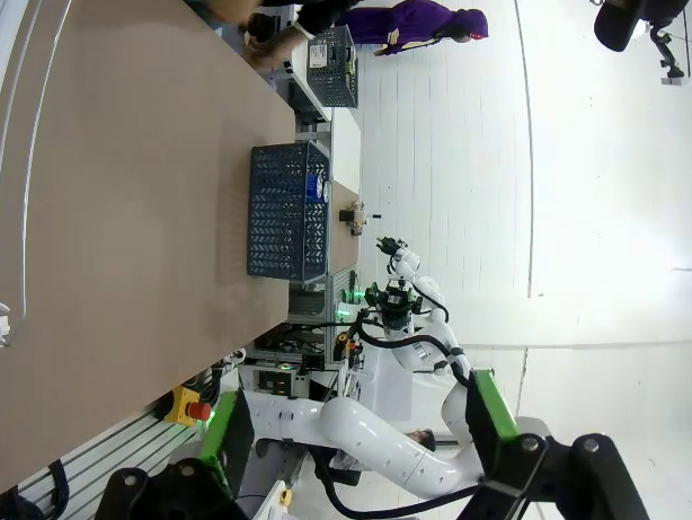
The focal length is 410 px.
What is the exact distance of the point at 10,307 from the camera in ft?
0.92

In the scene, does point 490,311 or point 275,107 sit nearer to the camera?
point 275,107

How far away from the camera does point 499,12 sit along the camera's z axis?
4.18 metres

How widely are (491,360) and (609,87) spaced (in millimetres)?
3503

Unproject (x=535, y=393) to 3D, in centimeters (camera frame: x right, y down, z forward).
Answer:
(206.3, 142.6, 392.5)

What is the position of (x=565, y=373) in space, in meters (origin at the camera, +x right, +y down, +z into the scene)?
(2.370, 1.210, 3.843)

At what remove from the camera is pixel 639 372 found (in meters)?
3.58

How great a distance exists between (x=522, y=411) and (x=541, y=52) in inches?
164.06

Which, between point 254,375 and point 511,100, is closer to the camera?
point 254,375

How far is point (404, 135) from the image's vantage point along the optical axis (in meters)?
4.42

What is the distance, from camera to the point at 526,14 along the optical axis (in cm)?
409.3

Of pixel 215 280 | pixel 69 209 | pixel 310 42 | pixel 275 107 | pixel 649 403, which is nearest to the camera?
pixel 69 209

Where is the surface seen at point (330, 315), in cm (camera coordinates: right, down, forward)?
(-10.6, 38.2, 279.9)

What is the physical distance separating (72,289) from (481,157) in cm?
440.4

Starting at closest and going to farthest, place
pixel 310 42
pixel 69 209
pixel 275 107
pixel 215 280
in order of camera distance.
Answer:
pixel 69 209 < pixel 215 280 < pixel 275 107 < pixel 310 42

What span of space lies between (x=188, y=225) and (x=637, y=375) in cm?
476.2

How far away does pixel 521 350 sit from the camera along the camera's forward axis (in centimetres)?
398.9

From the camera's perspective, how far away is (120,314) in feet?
1.47

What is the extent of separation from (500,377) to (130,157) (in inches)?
169.19

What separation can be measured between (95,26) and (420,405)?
4.11 m

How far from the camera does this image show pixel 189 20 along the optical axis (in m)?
0.54

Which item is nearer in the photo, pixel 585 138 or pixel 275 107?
pixel 275 107

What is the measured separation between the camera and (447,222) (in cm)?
429.2
